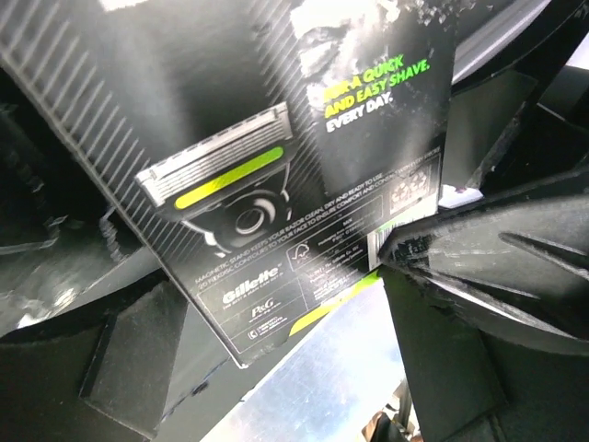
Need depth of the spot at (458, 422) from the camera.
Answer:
roughly 88 millimetres
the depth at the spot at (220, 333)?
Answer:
roughly 114 millimetres
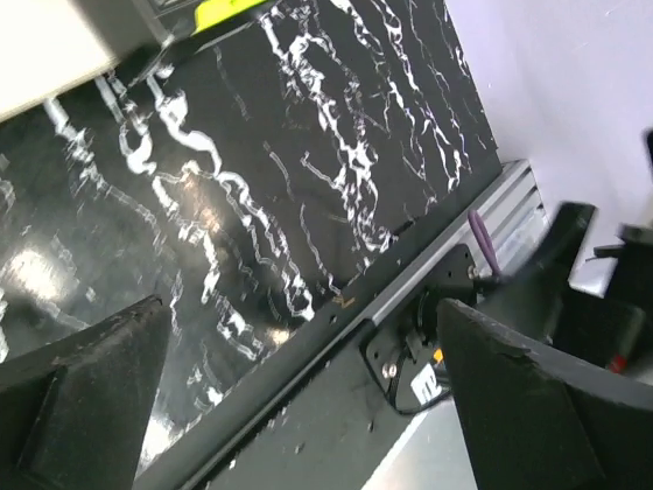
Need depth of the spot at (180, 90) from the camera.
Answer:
roughly 333 millimetres
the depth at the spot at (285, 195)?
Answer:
roughly 386 millimetres
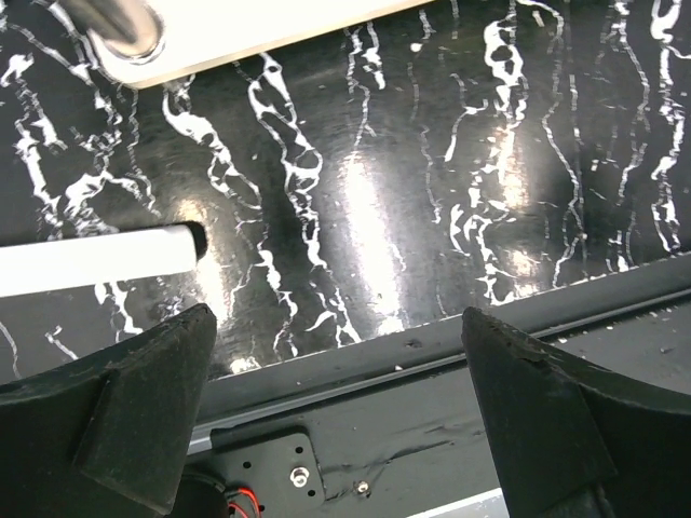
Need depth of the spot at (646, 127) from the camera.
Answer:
roughly 320 millimetres
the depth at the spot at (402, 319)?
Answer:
roughly 320 millimetres
